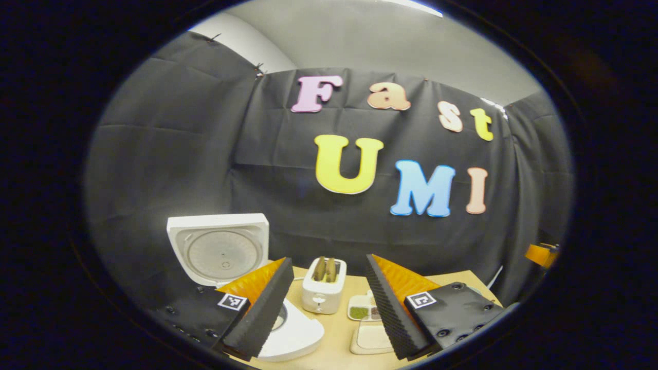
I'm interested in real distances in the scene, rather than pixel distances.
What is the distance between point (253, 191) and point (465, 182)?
128.2cm

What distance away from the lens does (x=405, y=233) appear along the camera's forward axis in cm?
79.9

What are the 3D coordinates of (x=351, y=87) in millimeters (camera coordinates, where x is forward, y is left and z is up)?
(828, -136, 700)

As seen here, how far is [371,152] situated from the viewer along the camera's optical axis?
82.1 cm

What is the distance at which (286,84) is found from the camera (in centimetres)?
87.3

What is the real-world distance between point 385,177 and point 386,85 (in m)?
0.672

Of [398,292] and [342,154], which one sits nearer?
[398,292]

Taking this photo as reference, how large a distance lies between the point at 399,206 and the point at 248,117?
1.099 metres

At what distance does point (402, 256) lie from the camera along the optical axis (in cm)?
80.2

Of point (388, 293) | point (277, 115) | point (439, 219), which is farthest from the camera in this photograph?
point (277, 115)

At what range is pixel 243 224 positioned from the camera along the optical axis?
0.325m

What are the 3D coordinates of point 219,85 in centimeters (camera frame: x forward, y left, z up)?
(60.8, 64.4, 68.0)

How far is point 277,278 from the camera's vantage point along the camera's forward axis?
0.339ft

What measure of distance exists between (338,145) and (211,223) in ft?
2.390

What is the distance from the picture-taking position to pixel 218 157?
75.5cm

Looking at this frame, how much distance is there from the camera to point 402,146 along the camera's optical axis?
0.799m

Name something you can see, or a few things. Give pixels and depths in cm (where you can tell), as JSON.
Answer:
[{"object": "white rice cooker", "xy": [293, 334]}, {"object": "pale tray", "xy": [368, 336]}, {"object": "white toaster", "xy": [324, 288], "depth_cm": 43.9}]

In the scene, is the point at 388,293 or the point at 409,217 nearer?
the point at 388,293
